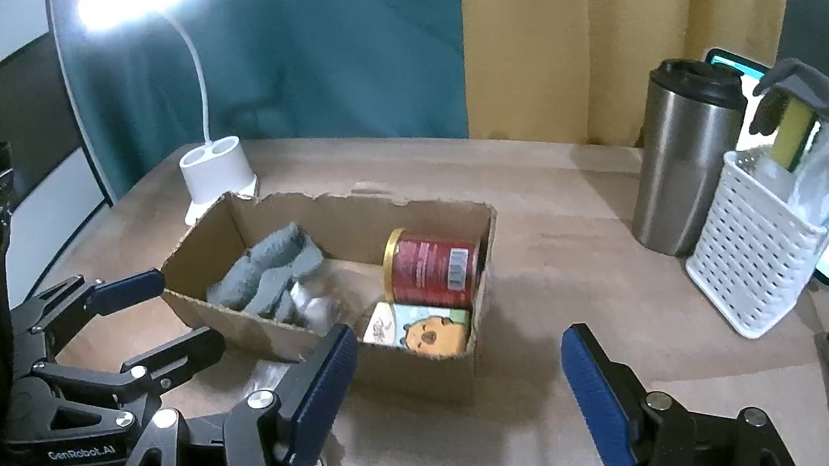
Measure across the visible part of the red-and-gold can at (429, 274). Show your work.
True span ≈ 4.6 cm
Opposite edges: (426, 304), (434, 235)
Span in the image = √((434 - 426)² + (304 - 235)²) = 69 px
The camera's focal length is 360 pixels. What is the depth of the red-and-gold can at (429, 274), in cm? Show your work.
Distance = focal length · true span / span in the image = 360 · 4.6 / 69 = 24.0 cm
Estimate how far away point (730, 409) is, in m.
0.173
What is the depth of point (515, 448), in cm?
18.4
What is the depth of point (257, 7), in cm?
37.3
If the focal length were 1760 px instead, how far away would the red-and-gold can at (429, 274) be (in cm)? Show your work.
Distance = focal length · true span / span in the image = 1760 · 4.6 / 69 = 117.3 cm
